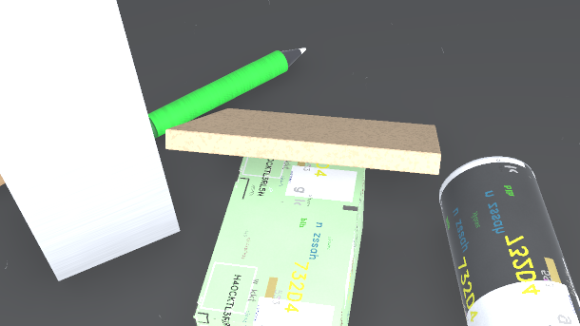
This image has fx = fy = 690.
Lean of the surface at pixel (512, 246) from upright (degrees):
80 degrees
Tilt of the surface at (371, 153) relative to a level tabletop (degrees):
53 degrees
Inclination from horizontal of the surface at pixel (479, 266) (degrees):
49 degrees
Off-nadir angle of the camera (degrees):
45 degrees
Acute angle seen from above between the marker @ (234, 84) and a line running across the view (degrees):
37 degrees
